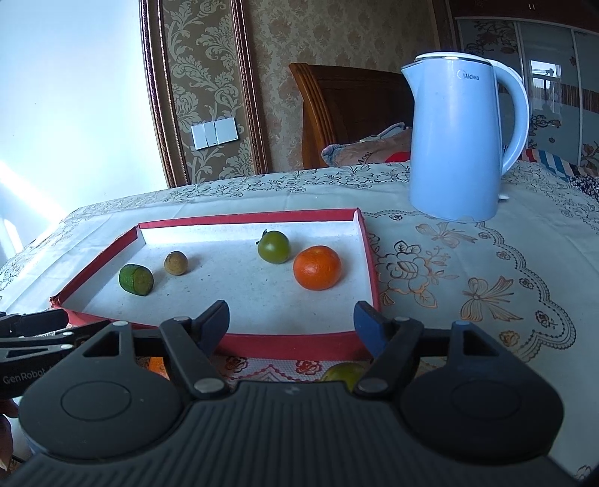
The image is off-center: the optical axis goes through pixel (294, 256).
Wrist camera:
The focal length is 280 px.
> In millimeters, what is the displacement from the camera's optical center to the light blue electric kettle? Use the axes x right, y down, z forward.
(220, -97, 311)
